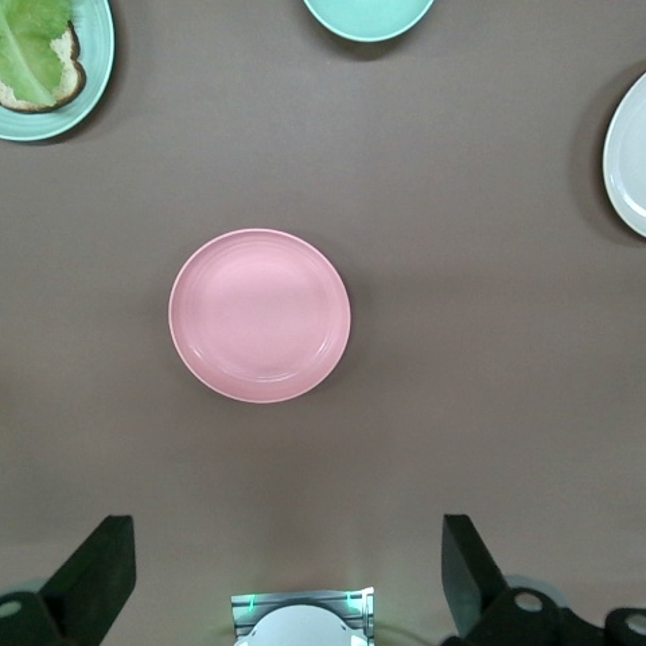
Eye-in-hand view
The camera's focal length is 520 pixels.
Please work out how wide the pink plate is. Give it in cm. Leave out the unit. 19.6
